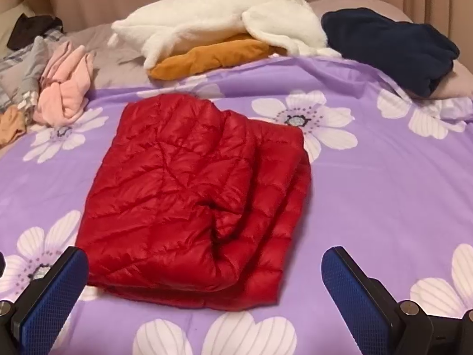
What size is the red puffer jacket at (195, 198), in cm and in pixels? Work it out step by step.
Actual size ≈ 19.1 cm
Edge pixels: (166, 303), (220, 111)
Size in the image = √((220 − 166)² + (303 − 111)²) = 199 px
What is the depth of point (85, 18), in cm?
127.7
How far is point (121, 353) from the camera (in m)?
0.228
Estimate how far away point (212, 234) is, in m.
0.220
